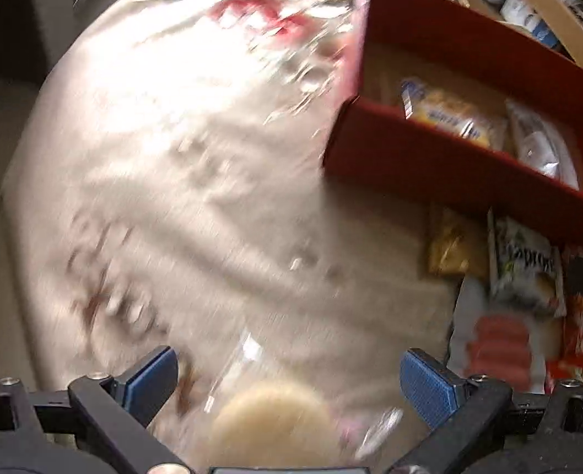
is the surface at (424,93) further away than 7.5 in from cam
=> yes
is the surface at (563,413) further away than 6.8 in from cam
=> no
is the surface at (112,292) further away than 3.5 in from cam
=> yes
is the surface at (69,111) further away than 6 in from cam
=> yes
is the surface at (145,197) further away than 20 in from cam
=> no
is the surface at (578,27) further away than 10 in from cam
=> yes
